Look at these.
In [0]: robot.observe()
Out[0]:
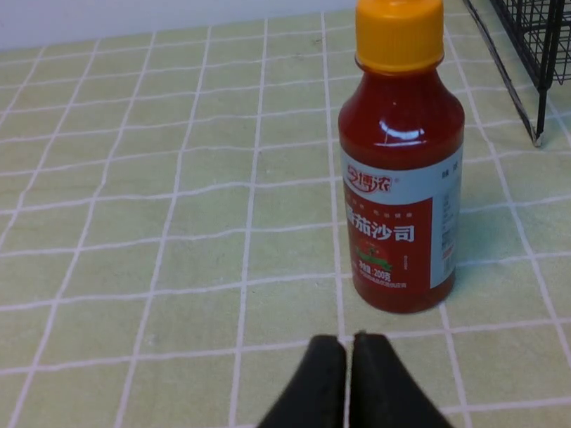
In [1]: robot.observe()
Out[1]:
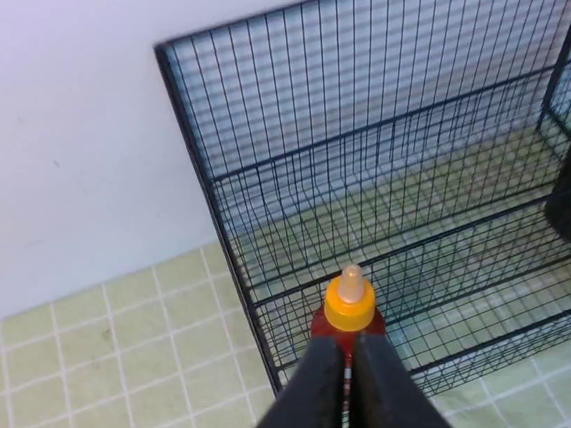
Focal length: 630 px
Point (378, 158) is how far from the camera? About 609mm from the camera.
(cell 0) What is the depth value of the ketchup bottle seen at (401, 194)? About 242mm.
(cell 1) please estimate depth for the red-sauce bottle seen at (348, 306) That's 393mm.
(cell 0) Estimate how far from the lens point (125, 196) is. It's 391mm away.
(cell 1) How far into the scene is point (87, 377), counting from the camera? I'd say 566mm.
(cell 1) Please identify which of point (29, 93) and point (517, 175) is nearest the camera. It looks like point (29, 93) is nearer.
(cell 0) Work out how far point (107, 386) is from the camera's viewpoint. Point (107, 386) sits about 287mm away.
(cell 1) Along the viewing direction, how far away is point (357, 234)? About 611mm.
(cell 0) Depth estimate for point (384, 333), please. Around 285mm.
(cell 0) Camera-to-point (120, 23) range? Somewhere near 560mm.
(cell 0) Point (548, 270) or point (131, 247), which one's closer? Point (548, 270) is nearer the lens.
